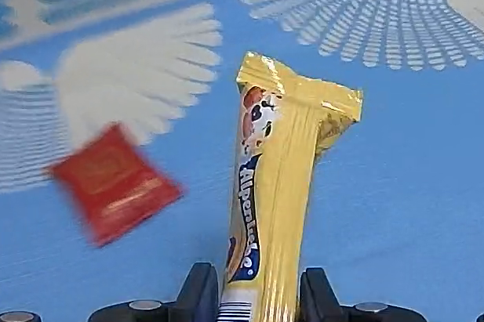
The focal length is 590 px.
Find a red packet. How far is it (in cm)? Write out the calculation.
Pixel: (110, 181)
Opposite edges: (78, 206), (147, 160)
Span in pixels = sqrt((147 - 78)^2 + (206 - 160)^2) = 83 px
Physical span: about 4.5 cm
Distance = focal length * physical span / span in pixels = 590 * 4.5 / 83 = 32.0 cm
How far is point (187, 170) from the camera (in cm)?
32.2
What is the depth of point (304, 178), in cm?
13.8
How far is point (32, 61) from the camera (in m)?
0.41
